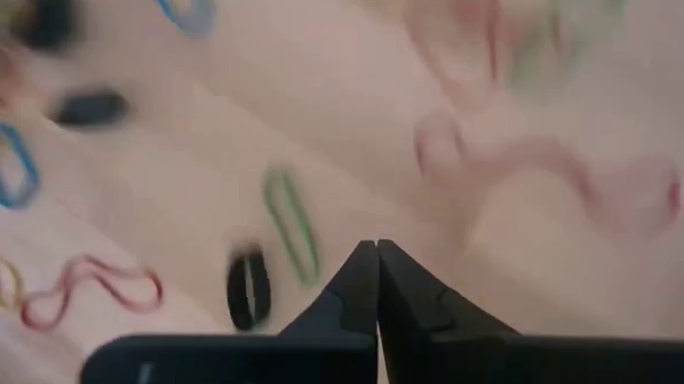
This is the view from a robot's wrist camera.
### Taking 14 centimeters as the threshold, is pixel x=447, y=82 beyond it from the camera? True or false?
true

### how far away is pixel x=605, y=156 from the camera in this shot
A rough figure will do.
~21 centimeters

### Estimate the distance between the camera and pixel x=126, y=145. A rough figure will do.
~28 centimeters

### Are the camera and pixel x=146, y=285 less than 60 centimeters apart? True or false?
true

